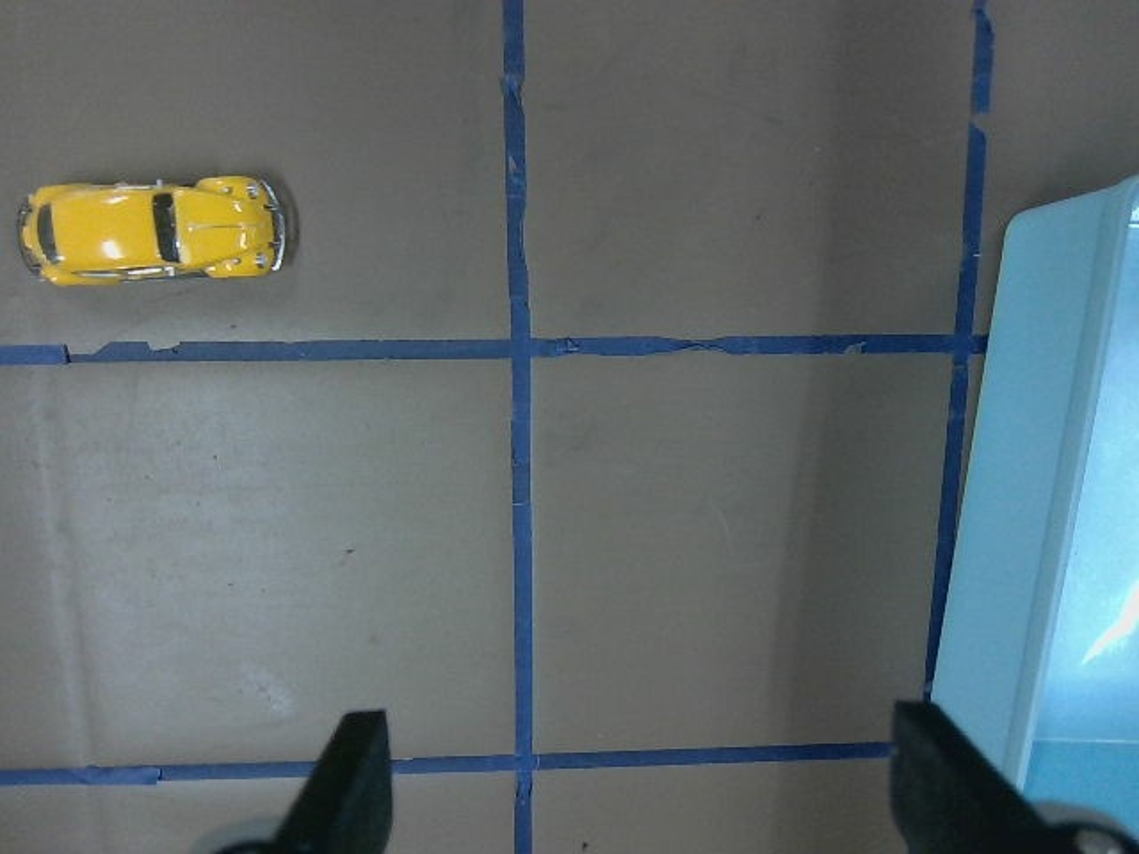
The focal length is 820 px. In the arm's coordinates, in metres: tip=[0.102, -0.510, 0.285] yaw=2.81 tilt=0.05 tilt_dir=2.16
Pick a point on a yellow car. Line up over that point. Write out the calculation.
Yellow car: pixel (219, 226)
Going straight down, the gripper lands at: (574, 468)
Error right in the image: about -0.169 m
Error up in the image: about 0.128 m
Image right, in the arm's axes = (cos(yaw), sin(yaw)) = (cos(2.81), sin(2.81)) = (-0.946, 0.326)
Image up, in the arm's axes = (-sin(yaw), cos(yaw)) = (-0.326, -0.946)
Move = error right * image right + error up * image up = -0.169 * (-0.946, 0.326) + 0.128 * (-0.326, -0.946) = (0.118, -0.176) m
Goal = tip + move = (0.102, -0.510) + (0.118, -0.176) = (0.220, -0.686) m
Distance to move = sqrt(0.118^2 + (-0.176)^2) = 0.212 m
Lined up already (within 0.02 m)? 0.212 >= 0.02, so no
